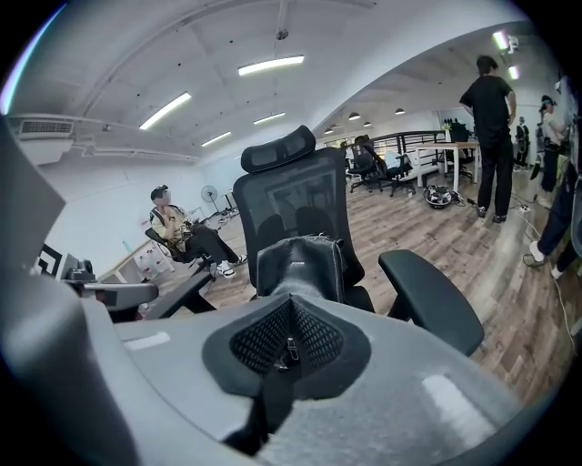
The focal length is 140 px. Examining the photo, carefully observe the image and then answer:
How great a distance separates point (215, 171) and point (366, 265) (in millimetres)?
5580

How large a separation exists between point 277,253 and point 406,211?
1901 mm

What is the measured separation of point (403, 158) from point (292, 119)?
419.9cm

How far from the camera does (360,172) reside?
2.54 metres

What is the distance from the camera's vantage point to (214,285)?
54.48 inches

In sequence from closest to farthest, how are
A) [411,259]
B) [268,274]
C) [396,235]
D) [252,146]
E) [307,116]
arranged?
[411,259], [268,274], [252,146], [396,235], [307,116]

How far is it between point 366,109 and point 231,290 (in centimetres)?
578.6

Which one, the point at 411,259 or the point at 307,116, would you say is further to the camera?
the point at 307,116

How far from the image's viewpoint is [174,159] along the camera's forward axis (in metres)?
3.32

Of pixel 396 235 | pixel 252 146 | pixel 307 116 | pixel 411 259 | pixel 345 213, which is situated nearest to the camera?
pixel 411 259

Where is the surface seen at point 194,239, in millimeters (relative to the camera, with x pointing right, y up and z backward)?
(-1061, -116, -1320)

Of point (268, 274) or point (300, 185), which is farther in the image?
point (300, 185)

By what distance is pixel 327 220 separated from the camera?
1.632 feet

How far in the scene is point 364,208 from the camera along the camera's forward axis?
6.297 feet

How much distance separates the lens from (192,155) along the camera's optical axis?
4027 millimetres

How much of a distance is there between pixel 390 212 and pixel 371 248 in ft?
2.60

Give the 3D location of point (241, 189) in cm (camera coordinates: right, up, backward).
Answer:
(-23.6, 18.7, -61.6)

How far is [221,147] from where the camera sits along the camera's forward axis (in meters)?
4.37

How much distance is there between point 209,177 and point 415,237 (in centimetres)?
596.8

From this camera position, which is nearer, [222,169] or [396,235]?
[396,235]

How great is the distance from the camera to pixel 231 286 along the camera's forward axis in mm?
1304

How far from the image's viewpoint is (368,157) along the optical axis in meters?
2.36

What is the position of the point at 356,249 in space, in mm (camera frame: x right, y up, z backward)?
(627, -197, -1236)
